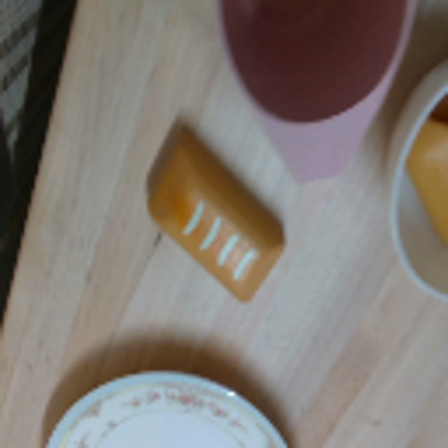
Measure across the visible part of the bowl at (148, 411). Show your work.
True size ≈ 15.7 cm
Edge pixels: (71, 411), (257, 411)
Size in pixels = 257 - 71 = 186 px
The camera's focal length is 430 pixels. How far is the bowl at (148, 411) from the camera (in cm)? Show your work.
Depth = focal length * true size / size in pixels = 430 * 15.7 / 186 = 36.3 cm
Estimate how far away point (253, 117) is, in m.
0.293
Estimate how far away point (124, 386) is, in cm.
36.5
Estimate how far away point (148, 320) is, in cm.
36.4
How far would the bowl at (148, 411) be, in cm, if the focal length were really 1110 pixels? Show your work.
Depth = focal length * true size / size in pixels = 1110 * 15.7 / 186 = 93.7 cm
